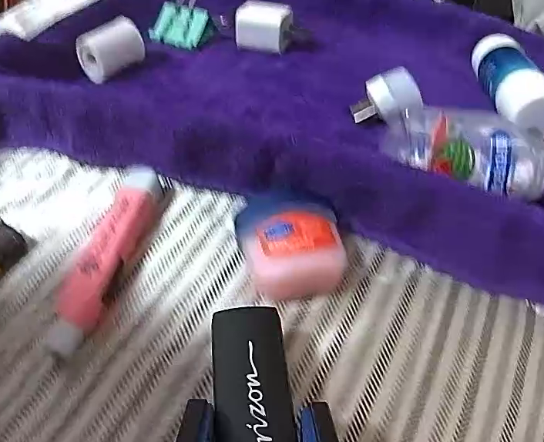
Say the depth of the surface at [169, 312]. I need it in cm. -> Close to 15.6 centimeters.
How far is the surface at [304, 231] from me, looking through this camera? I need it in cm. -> 15.8 centimeters or so.
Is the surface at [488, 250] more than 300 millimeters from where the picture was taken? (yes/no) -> No
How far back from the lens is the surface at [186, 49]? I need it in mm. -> 288 millimeters.
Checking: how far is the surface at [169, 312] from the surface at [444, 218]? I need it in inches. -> ~3.9 inches
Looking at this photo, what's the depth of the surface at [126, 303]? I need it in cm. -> Looks like 15.8 centimeters.
